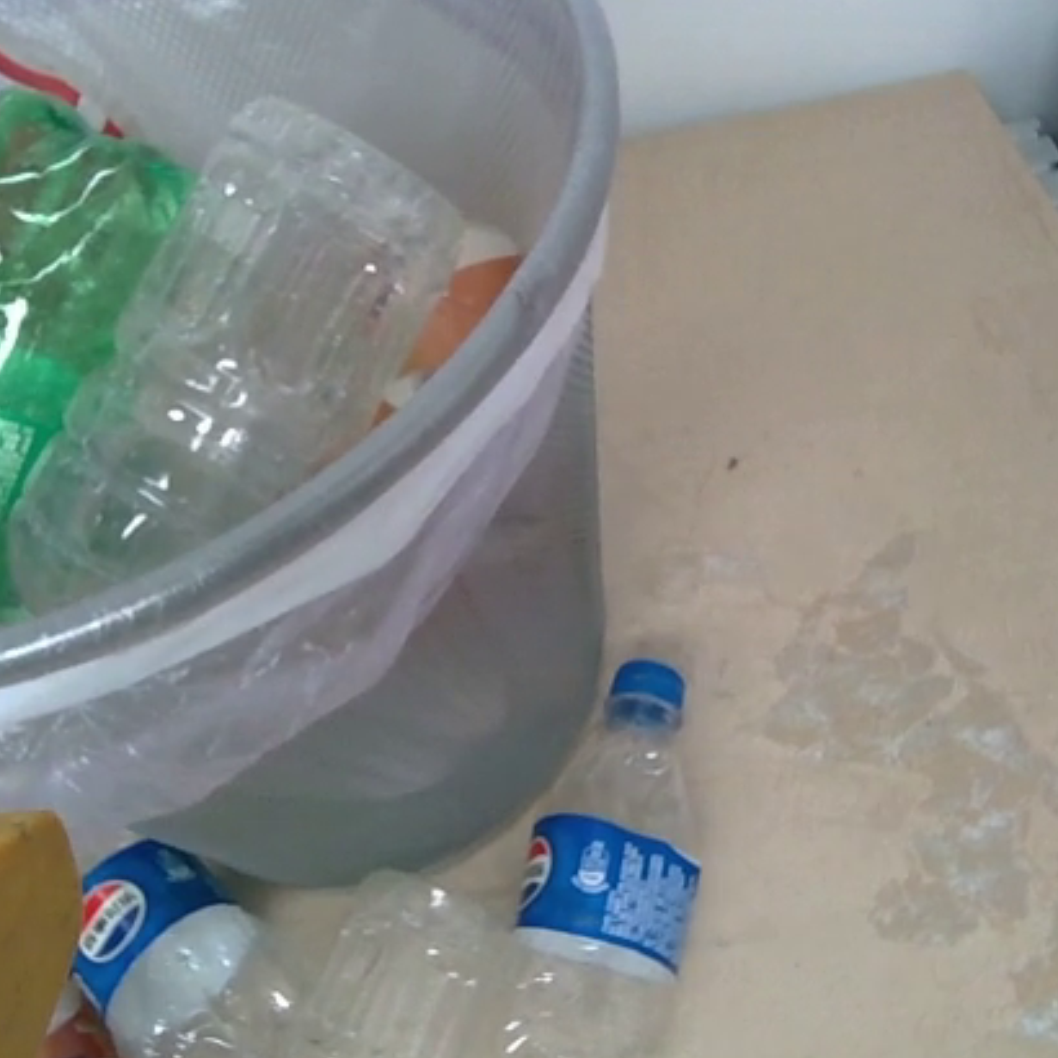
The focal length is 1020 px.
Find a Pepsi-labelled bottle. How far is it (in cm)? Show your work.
Location: (610, 888)
Edges: (530, 861), (694, 895)
Size in pixels = √((694 - 530)² + (895 - 861)²) = 167 px
Real size ≈ 6.0 cm
Depth = focal length · real size / size in pixels = 1020 · 6.0 / 167 = 36.6 cm
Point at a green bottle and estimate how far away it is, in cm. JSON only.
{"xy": [65, 207], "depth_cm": 23.8}
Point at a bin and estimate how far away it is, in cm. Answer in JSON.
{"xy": [339, 690], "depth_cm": 20.2}
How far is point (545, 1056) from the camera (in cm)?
33.2
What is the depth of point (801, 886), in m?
0.39
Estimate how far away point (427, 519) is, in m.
0.19
